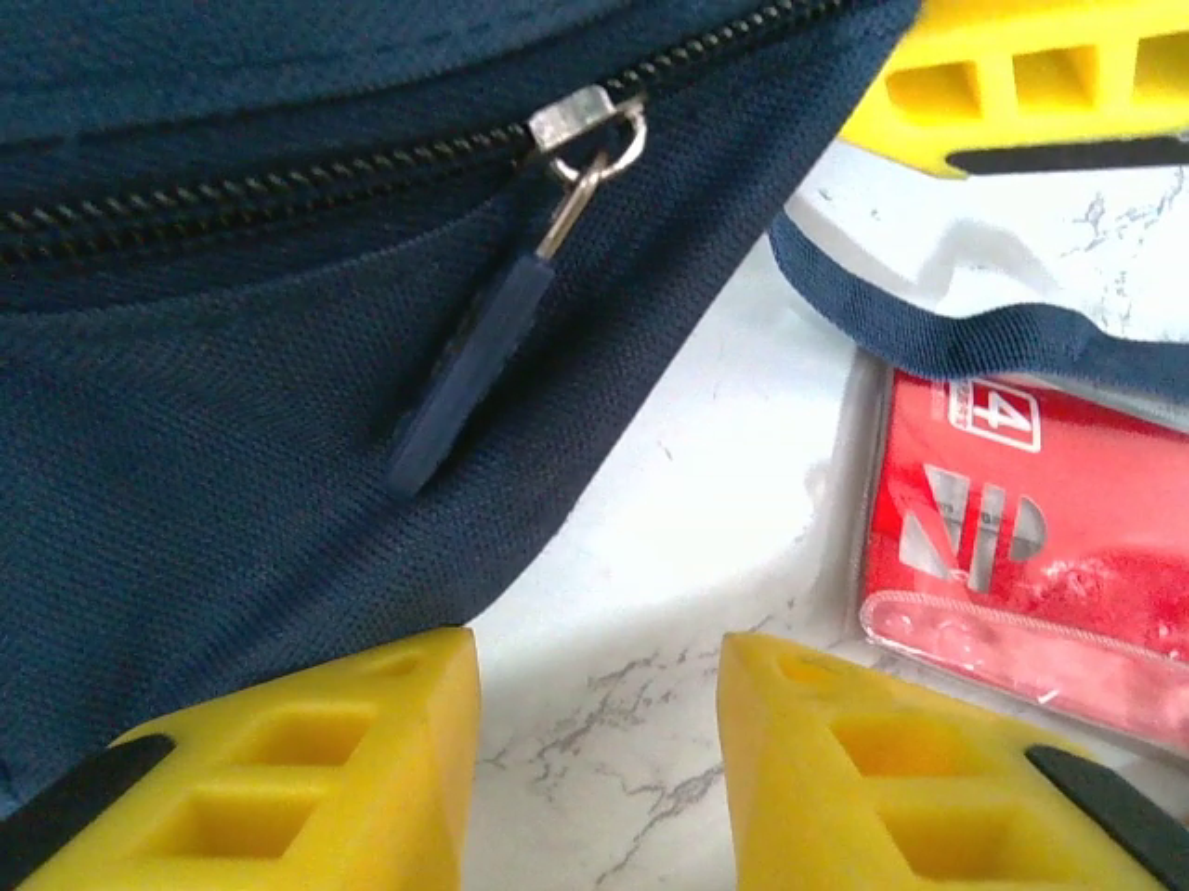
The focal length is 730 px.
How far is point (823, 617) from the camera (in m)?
0.152
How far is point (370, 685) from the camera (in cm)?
7.5
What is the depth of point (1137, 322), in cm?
19.6
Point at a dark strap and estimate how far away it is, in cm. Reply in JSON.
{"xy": [1037, 338], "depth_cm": 16.1}
